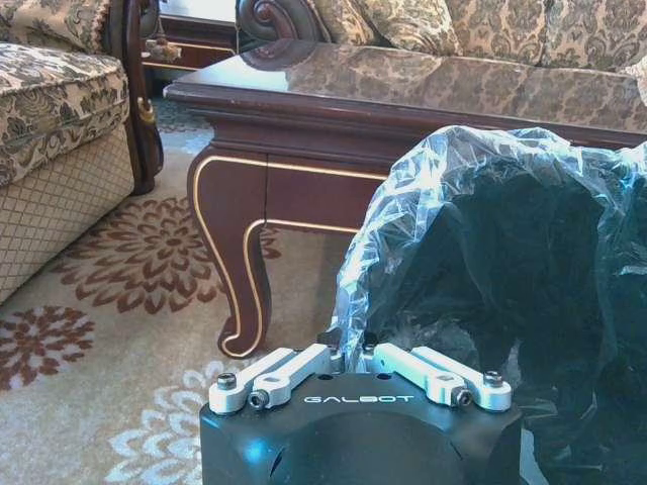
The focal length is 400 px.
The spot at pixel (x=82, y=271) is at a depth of 0.98 m.
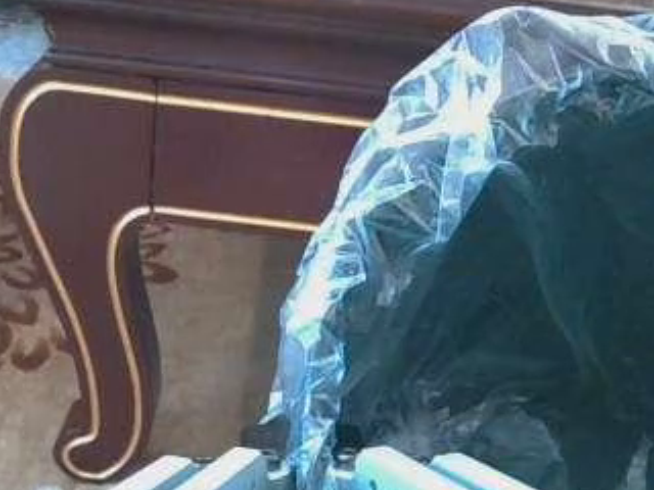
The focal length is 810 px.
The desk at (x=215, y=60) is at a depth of 0.55 m.
